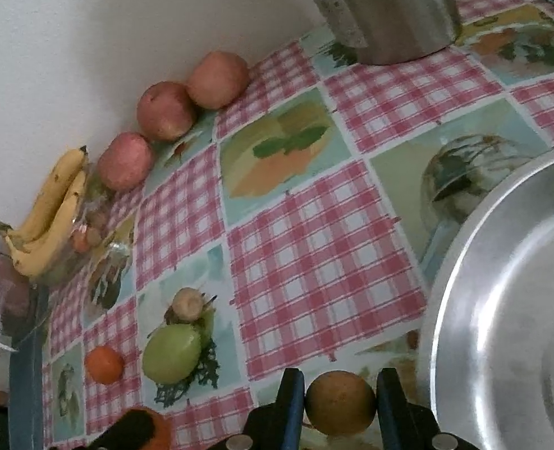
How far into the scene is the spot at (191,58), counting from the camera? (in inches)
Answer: Approximately 15.7 inches.
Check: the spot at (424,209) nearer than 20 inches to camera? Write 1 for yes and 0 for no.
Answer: 1
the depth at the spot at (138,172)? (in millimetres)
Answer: Approximately 411 millimetres.
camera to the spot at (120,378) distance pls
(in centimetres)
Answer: Approximately 28.5 centimetres.
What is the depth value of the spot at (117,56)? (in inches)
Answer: Approximately 14.7 inches.
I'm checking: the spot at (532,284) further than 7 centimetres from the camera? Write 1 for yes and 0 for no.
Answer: 1
